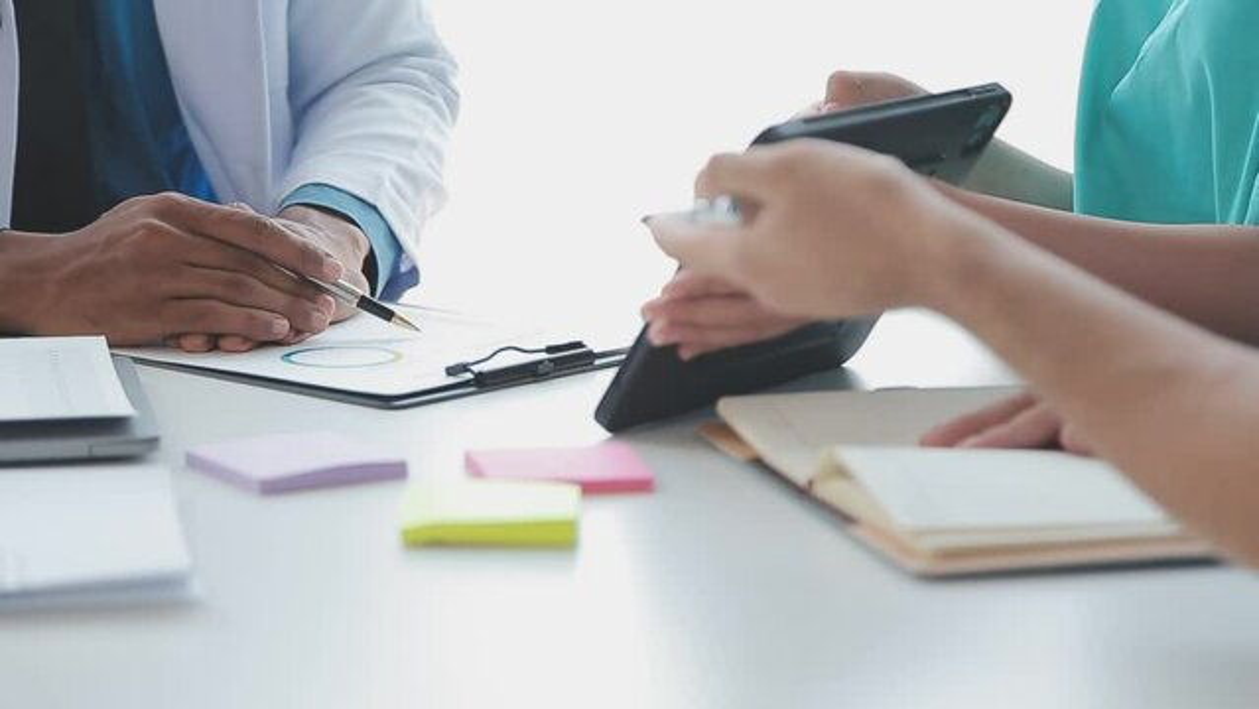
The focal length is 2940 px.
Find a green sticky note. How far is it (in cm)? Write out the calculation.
Position in the image: (491, 513)
Edge pixels: (402, 513), (578, 511)
Span in pixels = sqrt((578 - 402)^2 + (513 - 511)^2) = 176 px
Actual span: about 7.6 cm
Depth = focal length * actual span / span in pixels = 2940 * 7.6 / 176 = 127.0 cm
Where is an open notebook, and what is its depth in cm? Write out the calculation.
Position in the image: (948, 483)
Edge pixels: (708, 428), (1204, 558)
Span in pixels = sqrt((1204 - 708)^2 + (558 - 428)^2) = 513 px
Actual span: about 22.4 cm
Depth = focal length * actual span / span in pixels = 2940 * 22.4 / 513 = 128.4 cm
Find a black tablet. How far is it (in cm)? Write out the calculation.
Position in the image: (812, 345)
Edge pixels: (623, 428), (986, 85)
Span in pixels = sqrt((986 - 623)^2 + (428 - 85)^2) = 499 px
Actual span: about 24.9 cm
Depth = focal length * actual span / span in pixels = 2940 * 24.9 / 499 = 146.7 cm
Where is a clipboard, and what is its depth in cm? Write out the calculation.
Position in the image: (398, 361)
Edge pixels: (119, 353), (623, 353)
Span in pixels = 623 - 119 = 504 px
Actual span: about 27.2 cm
Depth = focal length * actual span / span in pixels = 2940 * 27.2 / 504 = 158.7 cm
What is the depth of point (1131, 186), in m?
1.801
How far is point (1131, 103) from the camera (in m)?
1.791
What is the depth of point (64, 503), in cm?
128.5
